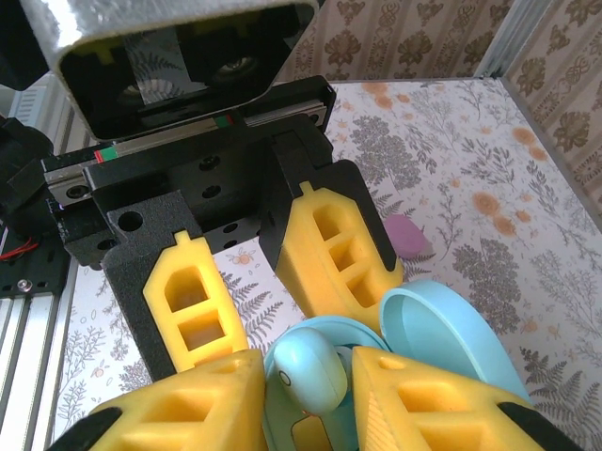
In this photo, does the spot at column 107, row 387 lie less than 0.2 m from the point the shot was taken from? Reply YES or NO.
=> NO
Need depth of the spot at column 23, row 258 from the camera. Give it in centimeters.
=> Around 41.7 cm.
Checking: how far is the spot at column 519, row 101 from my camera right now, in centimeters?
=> The camera is 68.5 cm from the spot at column 519, row 101.
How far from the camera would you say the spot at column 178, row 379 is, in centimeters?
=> Somewhere near 7.4 cm.
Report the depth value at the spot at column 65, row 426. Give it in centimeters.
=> It's about 34.6 cm away.
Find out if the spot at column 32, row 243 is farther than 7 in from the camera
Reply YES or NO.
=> YES
